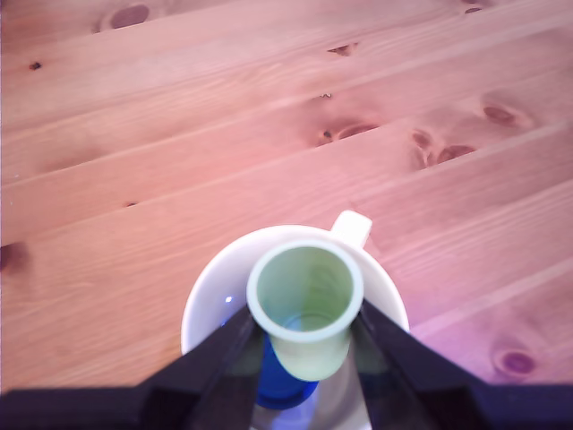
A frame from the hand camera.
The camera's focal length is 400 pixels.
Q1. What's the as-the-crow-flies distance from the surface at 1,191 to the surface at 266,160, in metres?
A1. 0.177

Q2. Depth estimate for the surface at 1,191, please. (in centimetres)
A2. 26.9

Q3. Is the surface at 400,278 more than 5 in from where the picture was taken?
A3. yes

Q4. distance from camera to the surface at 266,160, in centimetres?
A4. 28.6

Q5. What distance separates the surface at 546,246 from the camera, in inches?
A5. 10.0

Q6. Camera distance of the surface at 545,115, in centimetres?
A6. 31.3

